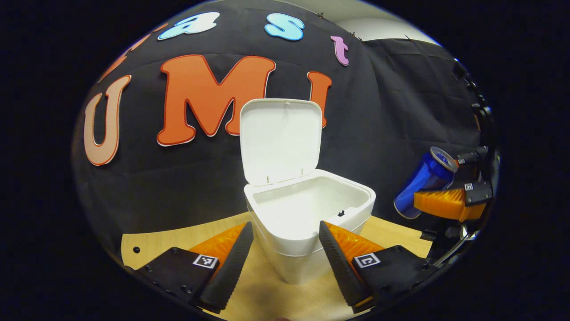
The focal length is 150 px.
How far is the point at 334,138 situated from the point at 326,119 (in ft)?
0.43

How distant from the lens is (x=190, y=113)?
311 mm

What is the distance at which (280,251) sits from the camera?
0.504 ft

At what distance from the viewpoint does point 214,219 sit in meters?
0.49

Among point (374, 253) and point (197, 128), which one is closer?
point (374, 253)

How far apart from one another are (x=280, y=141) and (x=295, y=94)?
1.047 ft

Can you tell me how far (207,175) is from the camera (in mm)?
417

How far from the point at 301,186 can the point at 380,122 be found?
0.72 meters

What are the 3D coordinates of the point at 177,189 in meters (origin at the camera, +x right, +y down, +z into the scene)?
(-0.344, 0.094, 0.354)

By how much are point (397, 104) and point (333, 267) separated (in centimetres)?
92.0

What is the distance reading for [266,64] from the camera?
0.38m

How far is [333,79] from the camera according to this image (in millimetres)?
573

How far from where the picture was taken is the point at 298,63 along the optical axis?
43.9 cm

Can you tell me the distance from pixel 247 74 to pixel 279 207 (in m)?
0.45

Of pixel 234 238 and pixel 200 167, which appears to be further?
pixel 200 167

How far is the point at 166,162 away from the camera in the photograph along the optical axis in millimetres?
309

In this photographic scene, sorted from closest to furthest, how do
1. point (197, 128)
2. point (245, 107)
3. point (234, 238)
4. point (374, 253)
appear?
point (374, 253) → point (234, 238) → point (245, 107) → point (197, 128)

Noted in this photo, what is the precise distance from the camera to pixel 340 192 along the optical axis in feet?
0.99

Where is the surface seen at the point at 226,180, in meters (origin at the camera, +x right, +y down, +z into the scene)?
(-0.207, 0.067, 0.470)

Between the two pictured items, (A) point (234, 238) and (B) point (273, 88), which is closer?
(A) point (234, 238)

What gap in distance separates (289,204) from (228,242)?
265mm

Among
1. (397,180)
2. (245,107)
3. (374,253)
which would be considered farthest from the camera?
(397,180)

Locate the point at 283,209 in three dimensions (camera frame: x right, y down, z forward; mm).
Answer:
(-3, 132, 344)
